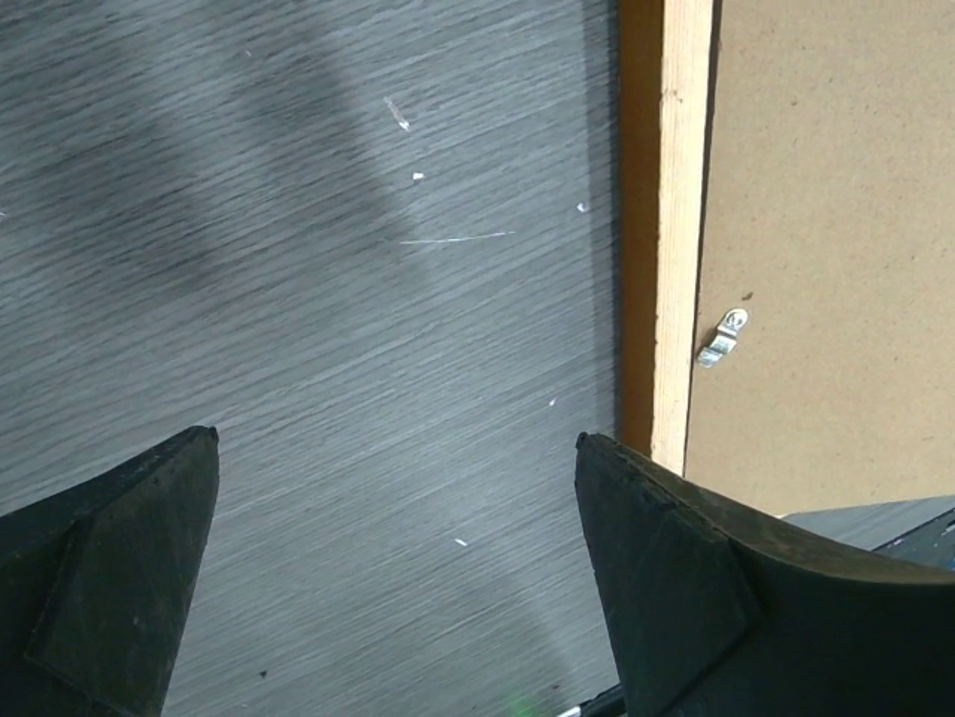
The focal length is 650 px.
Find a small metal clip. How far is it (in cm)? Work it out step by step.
Position in the image: (733, 321)
Endpoints: (705, 367), (743, 310)
Span in the image = √((743 - 705)² + (367 - 310)²) = 69 px
Real span ≈ 2.4 cm
Depth = focal length · real span / span in the image = 650 · 2.4 / 69 = 22.6 cm
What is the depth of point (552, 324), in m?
0.221
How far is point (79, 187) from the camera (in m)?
0.155
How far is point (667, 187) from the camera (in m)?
0.186
